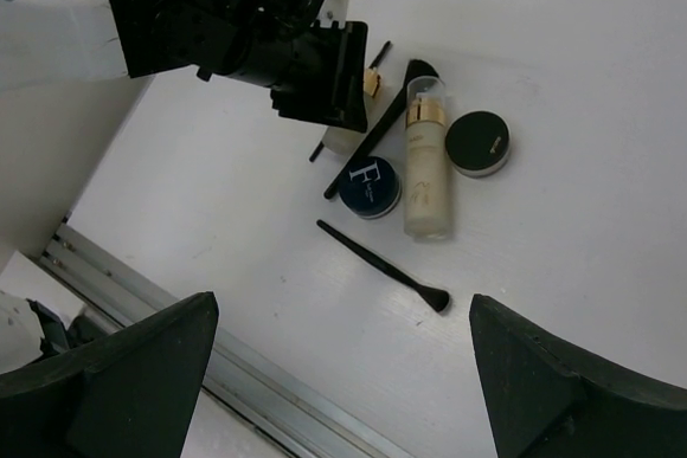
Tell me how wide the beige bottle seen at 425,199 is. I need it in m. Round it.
0.04 meters.
